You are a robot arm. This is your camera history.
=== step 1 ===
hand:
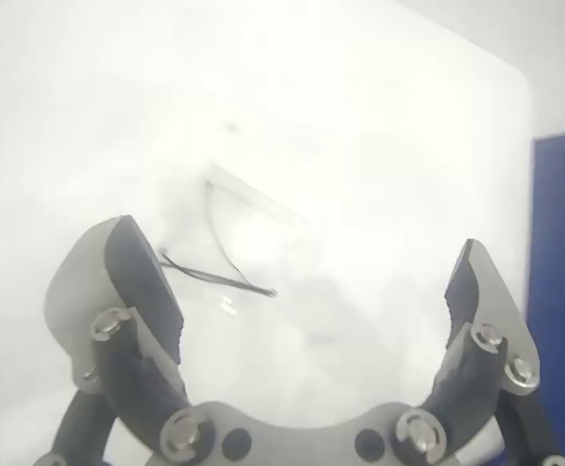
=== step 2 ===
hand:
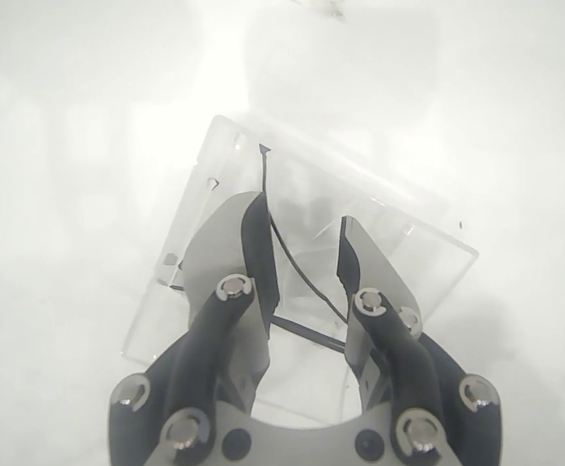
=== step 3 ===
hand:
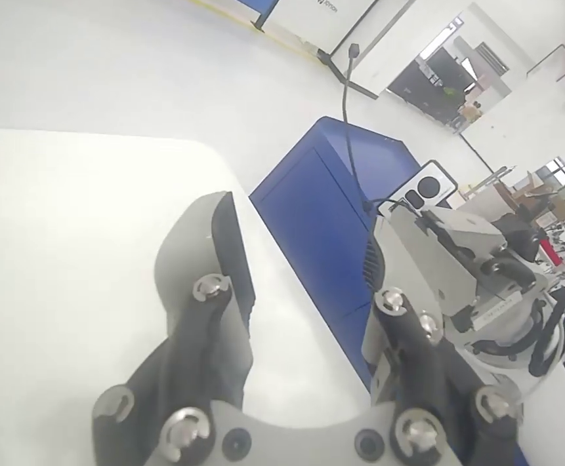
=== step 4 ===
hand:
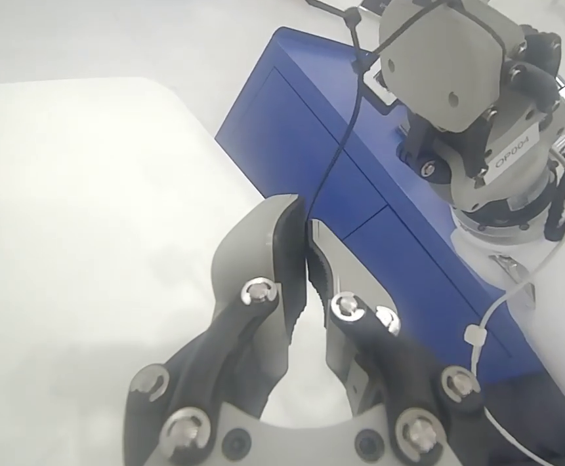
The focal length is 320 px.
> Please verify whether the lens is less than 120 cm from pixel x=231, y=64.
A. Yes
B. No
B
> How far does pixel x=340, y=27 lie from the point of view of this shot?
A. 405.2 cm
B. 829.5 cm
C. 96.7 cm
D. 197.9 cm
A
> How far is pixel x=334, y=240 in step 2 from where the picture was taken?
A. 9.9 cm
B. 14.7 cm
B
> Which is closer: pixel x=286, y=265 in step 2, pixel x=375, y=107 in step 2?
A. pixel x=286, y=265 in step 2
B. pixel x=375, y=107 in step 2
B
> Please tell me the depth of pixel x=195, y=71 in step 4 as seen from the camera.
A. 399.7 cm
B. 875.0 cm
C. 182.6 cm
C
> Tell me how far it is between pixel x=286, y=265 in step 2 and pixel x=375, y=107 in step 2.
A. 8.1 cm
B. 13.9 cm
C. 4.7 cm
A
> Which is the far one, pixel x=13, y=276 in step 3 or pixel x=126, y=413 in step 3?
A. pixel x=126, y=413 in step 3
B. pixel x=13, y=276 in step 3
B
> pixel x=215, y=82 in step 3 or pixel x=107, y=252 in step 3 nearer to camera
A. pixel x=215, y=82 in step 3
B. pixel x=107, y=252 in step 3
B
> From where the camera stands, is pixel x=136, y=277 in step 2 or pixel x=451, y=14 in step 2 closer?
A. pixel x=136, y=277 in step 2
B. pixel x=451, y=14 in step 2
B
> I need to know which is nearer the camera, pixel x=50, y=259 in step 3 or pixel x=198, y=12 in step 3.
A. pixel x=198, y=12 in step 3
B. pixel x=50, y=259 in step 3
B
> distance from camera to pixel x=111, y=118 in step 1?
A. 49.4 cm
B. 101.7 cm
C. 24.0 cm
C
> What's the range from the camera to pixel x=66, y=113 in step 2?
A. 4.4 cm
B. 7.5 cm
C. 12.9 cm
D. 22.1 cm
C
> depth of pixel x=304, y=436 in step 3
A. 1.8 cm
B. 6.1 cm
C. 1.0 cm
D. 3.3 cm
B
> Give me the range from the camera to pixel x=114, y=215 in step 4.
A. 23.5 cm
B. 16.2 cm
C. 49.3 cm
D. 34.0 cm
D
